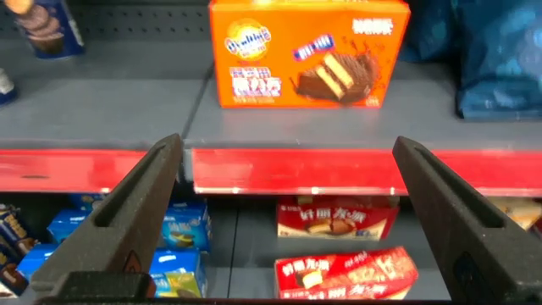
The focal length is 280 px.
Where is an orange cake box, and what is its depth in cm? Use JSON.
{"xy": [306, 51], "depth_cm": 25.4}
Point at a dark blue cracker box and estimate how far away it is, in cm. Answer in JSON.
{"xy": [187, 221], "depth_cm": 53.3}
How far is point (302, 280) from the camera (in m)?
0.449
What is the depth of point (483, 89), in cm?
26.8
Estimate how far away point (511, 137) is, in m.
0.253
